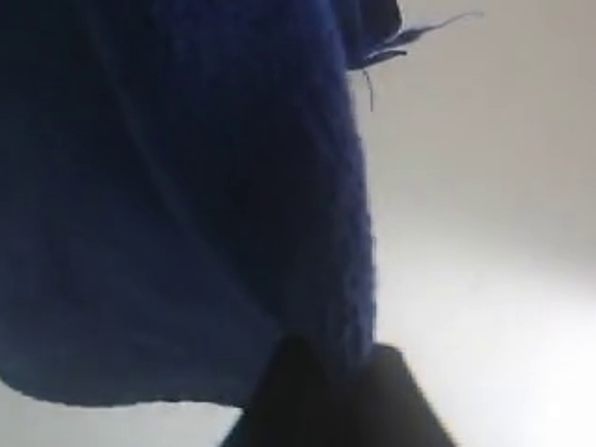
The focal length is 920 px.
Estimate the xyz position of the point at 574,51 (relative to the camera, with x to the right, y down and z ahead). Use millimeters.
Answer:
(139, -87, 455)

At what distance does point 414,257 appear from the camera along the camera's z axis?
386 mm

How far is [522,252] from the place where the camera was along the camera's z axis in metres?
0.452

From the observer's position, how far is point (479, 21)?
39.0 centimetres

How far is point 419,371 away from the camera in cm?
40.5

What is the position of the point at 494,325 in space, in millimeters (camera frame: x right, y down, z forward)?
(95, 49, 444)

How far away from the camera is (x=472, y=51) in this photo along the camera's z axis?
0.389 meters

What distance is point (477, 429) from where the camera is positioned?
0.450 m

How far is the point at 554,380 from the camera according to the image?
1.644ft

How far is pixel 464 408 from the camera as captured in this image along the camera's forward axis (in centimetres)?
43.8

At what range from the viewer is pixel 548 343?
488 millimetres

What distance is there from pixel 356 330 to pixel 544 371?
0.399 meters

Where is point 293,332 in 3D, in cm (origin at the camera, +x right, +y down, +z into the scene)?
(-0.1, 1.4, 12.0)

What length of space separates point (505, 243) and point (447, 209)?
55 millimetres
